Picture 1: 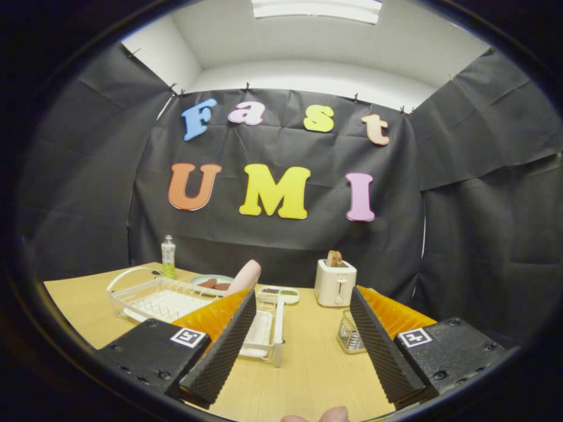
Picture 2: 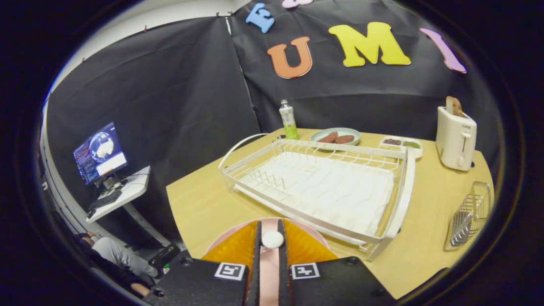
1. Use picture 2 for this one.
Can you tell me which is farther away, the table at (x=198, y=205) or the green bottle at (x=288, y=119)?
green bottle
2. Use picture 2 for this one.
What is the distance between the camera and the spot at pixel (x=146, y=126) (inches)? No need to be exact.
27
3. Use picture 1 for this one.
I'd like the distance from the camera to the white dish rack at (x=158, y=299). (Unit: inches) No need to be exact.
17
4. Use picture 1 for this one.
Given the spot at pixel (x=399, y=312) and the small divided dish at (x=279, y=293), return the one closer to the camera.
spot at pixel (x=399, y=312)
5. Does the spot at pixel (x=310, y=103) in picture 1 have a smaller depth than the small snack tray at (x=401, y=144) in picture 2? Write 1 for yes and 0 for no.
0
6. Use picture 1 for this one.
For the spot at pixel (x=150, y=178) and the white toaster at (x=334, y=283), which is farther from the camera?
spot at pixel (x=150, y=178)
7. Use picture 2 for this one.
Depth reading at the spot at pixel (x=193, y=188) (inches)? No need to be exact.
20
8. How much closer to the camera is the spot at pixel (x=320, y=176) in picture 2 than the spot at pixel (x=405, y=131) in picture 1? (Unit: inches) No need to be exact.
24
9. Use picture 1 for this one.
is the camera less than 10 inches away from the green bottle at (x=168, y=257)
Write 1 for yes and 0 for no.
0
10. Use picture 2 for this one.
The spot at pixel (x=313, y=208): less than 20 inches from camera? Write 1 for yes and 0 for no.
1
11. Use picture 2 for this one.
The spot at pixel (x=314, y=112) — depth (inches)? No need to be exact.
33
